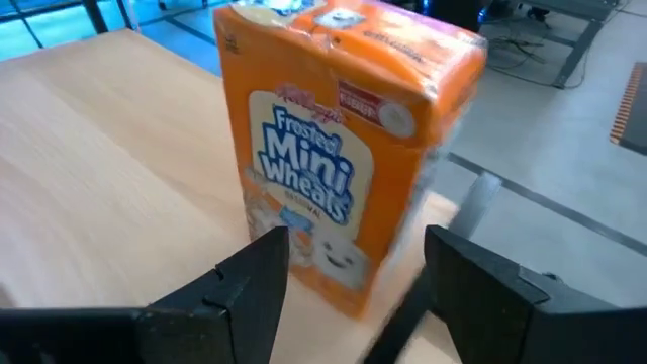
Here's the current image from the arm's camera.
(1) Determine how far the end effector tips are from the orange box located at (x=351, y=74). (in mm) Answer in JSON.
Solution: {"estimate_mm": 53}
